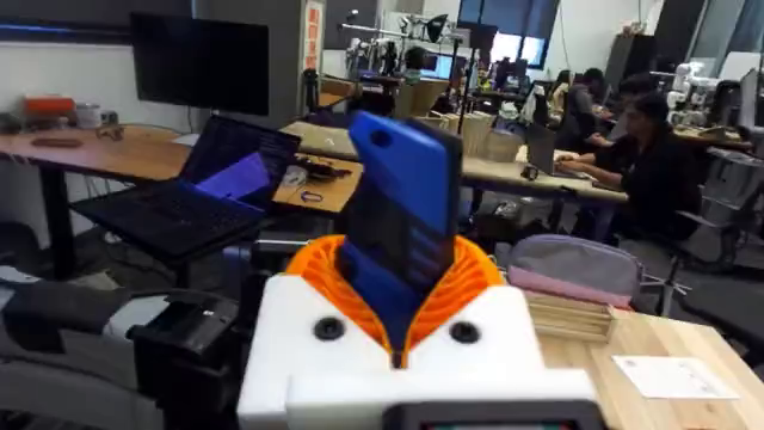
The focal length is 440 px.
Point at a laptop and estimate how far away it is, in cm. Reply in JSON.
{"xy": [179, 215], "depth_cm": 90.8}
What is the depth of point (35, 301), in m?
0.340
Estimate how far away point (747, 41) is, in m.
4.364
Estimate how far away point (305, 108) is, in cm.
296.0
